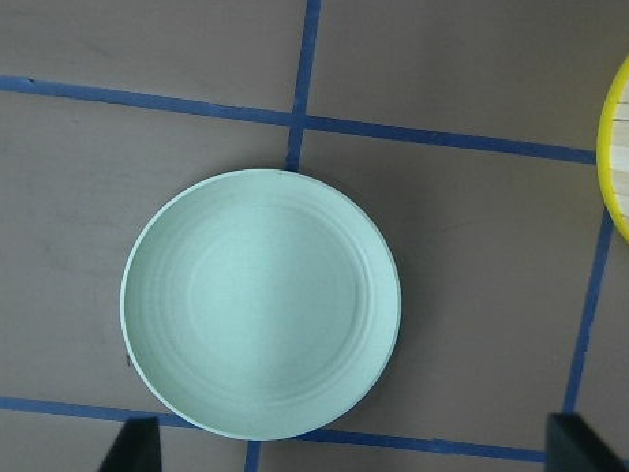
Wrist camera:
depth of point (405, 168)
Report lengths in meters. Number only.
0.466

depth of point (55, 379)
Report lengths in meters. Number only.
0.485

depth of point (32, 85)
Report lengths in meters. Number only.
0.442

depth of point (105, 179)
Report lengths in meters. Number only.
0.457

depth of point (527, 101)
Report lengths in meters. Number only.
0.461

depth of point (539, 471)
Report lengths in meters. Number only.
0.521

